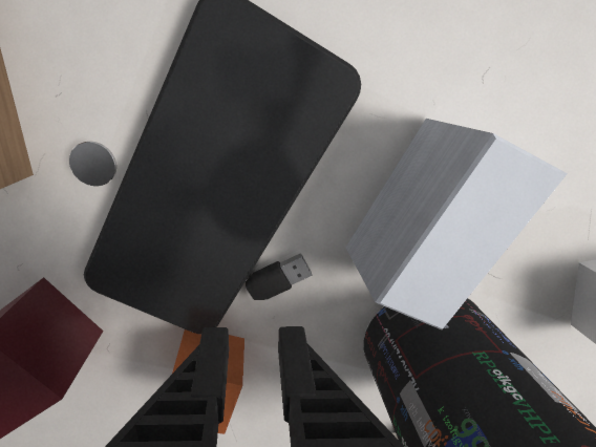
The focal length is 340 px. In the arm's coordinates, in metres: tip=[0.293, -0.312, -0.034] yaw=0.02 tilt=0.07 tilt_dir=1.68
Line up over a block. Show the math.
Block: pixel (447, 218)
Spot straight below the gripper: (254, 263)
Offset right in the picture: about 0.066 m
Offset up in the picture: about 0.040 m
Picture right, in the arm's axes = (cos(yaw), sin(yaw)) = (cos(0.02), sin(0.02)) = (1.000, 0.020)
Picture up, in the arm's axes = (-sin(yaw), cos(yaw)) = (-0.020, 1.000)
Move = offset right * picture right + offset up * picture up = 0.066 * (1.000, 0.020) + 0.040 * (-0.020, 1.000) = (0.065, 0.041) m
New position = tip + move = (0.293, -0.312) + (0.065, 0.041) = (0.358, -0.271) m
Distance to move = sqrt(0.065^2 + 0.041^2) = 0.077 m
Already lined up (within 0.02 m)? 0.077 >= 0.02, so no
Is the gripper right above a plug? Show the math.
Plug: pixel (277, 277)
Spot straight below the gripper: (254, 263)
Offset right in the picture: about 0.012 m
Offset up in the picture: about -0.007 m
Picture right, in the arm's axes = (cos(yaw), sin(yaw)) = (cos(0.02), sin(0.02)) = (1.000, 0.020)
Picture up, in the arm's axes = (-sin(yaw), cos(yaw)) = (-0.020, 1.000)
Move = offset right * picture right + offset up * picture up = 0.012 * (1.000, 0.020) + (-0.007) * (-0.020, 1.000) = (0.012, -0.007) m
New position = tip + move = (0.293, -0.312) + (0.012, -0.007) = (0.305, -0.319) m
Distance to move = sqrt(0.012^2 + (-0.007)^2) = 0.014 m
Lined up (within 0.02 m)? 0.014 < 0.02, so yes
